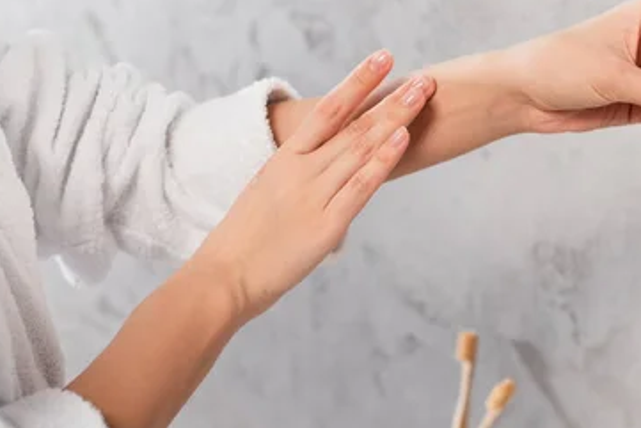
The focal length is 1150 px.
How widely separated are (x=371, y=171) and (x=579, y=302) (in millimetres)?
272

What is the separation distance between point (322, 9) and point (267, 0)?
79 millimetres

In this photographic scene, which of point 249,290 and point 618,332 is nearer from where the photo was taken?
point 249,290

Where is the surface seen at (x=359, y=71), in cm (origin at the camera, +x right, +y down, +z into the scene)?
(3, -10, 82)

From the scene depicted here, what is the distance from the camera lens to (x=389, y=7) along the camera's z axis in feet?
3.54

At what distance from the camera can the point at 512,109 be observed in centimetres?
86

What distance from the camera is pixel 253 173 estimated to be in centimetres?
90

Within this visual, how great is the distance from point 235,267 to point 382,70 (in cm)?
17

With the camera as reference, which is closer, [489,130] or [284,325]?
[489,130]

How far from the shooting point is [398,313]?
3.77 ft

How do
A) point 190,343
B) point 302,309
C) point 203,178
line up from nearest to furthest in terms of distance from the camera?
1. point 190,343
2. point 203,178
3. point 302,309

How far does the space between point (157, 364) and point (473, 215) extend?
0.41 m

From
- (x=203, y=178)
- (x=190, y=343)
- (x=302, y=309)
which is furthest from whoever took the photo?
(x=302, y=309)

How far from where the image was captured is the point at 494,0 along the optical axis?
0.99 meters

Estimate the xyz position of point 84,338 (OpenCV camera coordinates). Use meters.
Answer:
(-0.32, 0.17, 1.58)

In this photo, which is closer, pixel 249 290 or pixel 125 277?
pixel 249 290

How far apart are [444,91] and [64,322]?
0.89 meters

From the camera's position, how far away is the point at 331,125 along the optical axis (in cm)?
82

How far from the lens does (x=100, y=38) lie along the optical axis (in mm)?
1416

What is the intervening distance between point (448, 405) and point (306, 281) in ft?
0.73

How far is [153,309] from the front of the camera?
2.51 feet

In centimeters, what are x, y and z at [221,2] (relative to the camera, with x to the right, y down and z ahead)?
(-11, -23, 125)

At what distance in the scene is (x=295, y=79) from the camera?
1191mm
